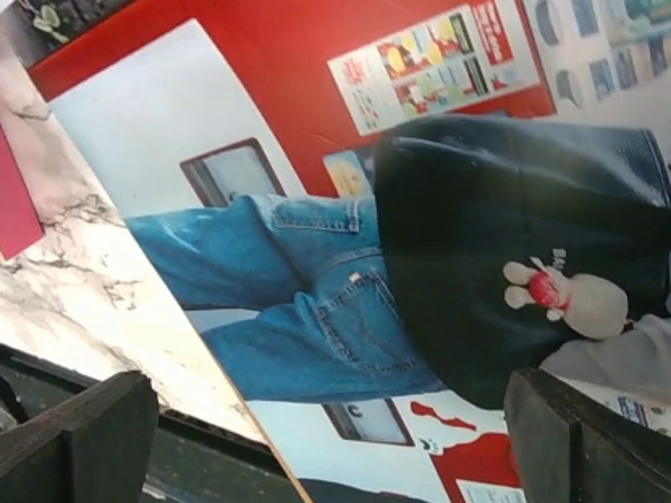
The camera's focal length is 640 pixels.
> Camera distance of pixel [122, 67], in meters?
Approximately 0.176 m.
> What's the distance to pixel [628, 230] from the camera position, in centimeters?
About 12.2 cm from the camera.
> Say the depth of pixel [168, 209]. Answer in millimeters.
199 mm.
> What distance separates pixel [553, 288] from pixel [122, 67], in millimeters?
That's roughly 126 mm.
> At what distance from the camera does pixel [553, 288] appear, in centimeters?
Estimated at 13.9 cm.
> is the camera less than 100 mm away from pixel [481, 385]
no
